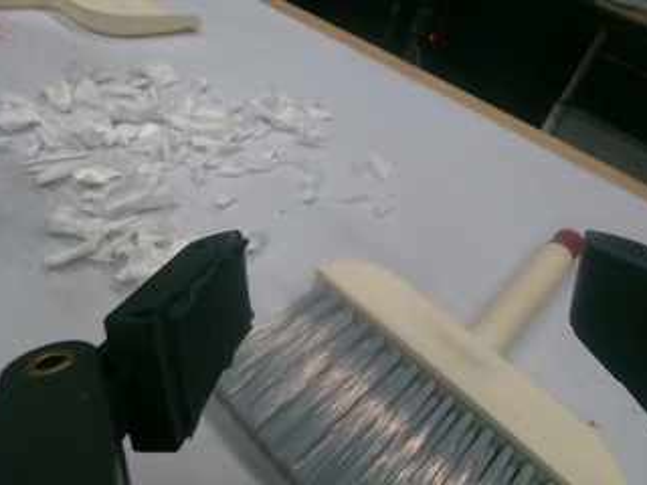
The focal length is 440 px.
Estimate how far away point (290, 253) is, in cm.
24.5
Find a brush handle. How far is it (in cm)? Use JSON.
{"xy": [528, 289], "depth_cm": 26.6}
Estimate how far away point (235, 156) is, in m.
0.298
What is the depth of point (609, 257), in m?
0.084
